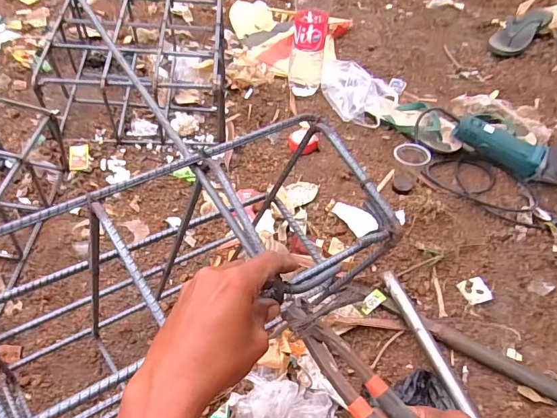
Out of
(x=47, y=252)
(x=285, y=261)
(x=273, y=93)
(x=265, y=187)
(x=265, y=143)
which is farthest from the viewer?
(x=273, y=93)

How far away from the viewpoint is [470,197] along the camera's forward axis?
0.98 m

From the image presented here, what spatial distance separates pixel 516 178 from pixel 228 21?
908 millimetres

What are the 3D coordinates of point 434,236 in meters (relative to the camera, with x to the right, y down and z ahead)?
(0.316, 0.061, 0.890)

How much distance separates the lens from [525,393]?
0.66 metres

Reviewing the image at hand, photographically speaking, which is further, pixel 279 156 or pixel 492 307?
pixel 279 156

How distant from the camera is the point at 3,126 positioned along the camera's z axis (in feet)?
3.22

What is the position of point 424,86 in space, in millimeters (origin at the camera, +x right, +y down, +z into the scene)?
(406, -339, 1273)

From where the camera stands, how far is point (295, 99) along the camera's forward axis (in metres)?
1.16

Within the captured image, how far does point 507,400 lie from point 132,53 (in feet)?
3.93

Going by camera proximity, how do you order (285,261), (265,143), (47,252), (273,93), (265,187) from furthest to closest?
(273,93), (265,143), (265,187), (47,252), (285,261)

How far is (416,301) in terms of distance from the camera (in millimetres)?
776

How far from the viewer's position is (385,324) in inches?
28.71

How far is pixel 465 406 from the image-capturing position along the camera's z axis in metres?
0.62

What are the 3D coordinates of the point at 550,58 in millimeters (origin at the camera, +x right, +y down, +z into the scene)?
(812, -445, 1401)

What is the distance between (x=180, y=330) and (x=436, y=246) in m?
0.70

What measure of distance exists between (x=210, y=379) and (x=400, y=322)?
1.800 ft

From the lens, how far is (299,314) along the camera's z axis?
0.33 metres

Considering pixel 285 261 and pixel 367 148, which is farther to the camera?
pixel 367 148

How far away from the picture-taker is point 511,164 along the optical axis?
101.0cm

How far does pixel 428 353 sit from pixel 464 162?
1.748 ft

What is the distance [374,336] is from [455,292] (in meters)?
0.19
